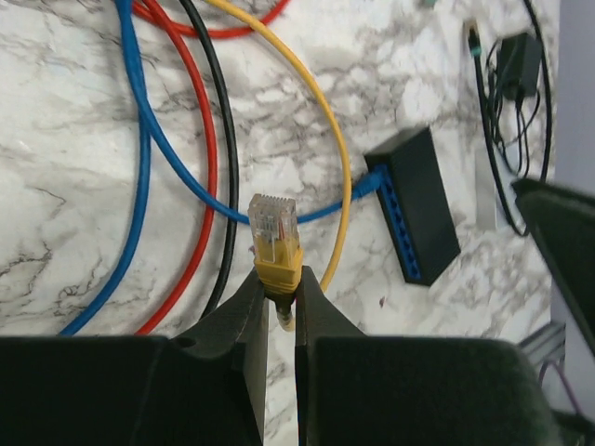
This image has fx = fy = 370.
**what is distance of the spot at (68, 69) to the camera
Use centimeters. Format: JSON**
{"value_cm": 18.4}

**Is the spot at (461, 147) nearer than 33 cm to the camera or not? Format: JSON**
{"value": false}

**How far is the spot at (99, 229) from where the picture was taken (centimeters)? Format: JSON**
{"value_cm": 19.7}

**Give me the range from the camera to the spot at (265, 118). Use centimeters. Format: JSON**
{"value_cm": 25.7}

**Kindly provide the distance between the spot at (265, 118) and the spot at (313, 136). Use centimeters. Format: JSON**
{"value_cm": 4.5}

